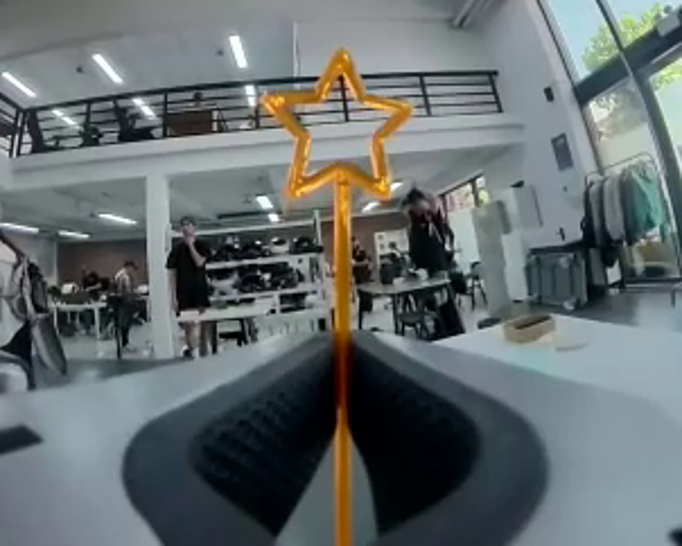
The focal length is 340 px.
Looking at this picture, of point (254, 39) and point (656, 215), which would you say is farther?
point (254, 39)

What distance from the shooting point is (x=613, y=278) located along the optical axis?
3831 mm

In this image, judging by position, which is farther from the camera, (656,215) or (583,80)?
(583,80)

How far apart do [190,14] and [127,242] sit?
573.1 centimetres

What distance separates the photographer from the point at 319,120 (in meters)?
4.731

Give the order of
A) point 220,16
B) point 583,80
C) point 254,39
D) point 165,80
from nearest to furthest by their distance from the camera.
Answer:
point 583,80
point 220,16
point 254,39
point 165,80

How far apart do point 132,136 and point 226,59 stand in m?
3.275

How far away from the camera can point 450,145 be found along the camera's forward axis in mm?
4625

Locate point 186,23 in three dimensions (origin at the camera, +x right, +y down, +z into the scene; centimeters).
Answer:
(-267.7, -398.4, 434.0)

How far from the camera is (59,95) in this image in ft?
22.094

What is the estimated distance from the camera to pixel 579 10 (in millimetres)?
3139

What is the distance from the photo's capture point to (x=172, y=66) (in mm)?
6261

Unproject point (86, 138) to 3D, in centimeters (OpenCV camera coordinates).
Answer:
(-418.2, -190.6, 448.5)

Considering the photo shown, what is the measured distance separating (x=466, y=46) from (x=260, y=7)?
12.468 ft

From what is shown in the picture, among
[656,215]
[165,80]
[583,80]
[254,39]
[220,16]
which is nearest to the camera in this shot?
[656,215]

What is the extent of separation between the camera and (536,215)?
490.7 cm

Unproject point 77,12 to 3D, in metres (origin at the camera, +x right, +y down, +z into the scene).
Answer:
(-4.909, -4.289, 3.992)

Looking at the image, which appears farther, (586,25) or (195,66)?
(195,66)

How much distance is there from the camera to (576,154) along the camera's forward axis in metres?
3.817

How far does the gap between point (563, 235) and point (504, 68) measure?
115.16 inches

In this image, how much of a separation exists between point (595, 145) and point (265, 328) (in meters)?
5.510

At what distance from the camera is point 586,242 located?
379.1cm

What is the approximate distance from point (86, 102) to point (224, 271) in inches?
141.41
